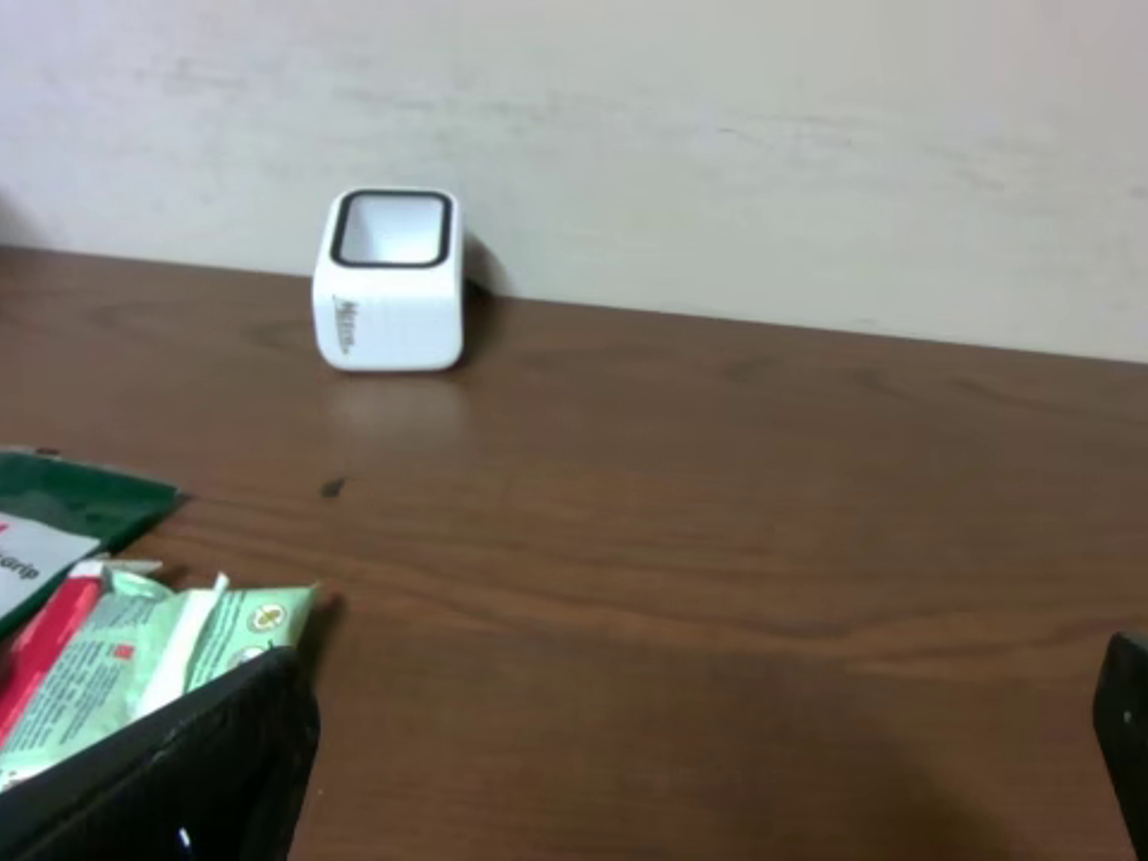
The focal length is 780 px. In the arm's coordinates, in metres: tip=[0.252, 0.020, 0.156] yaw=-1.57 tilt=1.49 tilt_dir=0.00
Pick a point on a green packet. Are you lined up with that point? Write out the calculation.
Green packet: pixel (163, 637)
Where the gripper would land if lowered straight down: below the image
Gap right in the image ≈ -0.178 m
Gap up in the image ≈ 0.131 m
Image right, in the arm's axes = (cos(yaw), sin(yaw)) = (cos(-1.57), sin(-1.57)) = (0.001, -1.000)
Image up, in the arm's axes = (-sin(yaw), cos(yaw)) = (1.000, 0.001)
Move = gap right * image right + gap up * image up = -0.178 * (0.001, -1.000) + 0.131 * (1.000, 0.001) = (0.131, 0.178) m
Target = tip + move = (0.252, 0.020) + (0.131, 0.178) = (0.383, 0.198) m
Distance to move = sqrt(0.131^2 + 0.178^2) = 0.221 m
Lined up (within 0.02 m)? 0.221 >= 0.02, so no
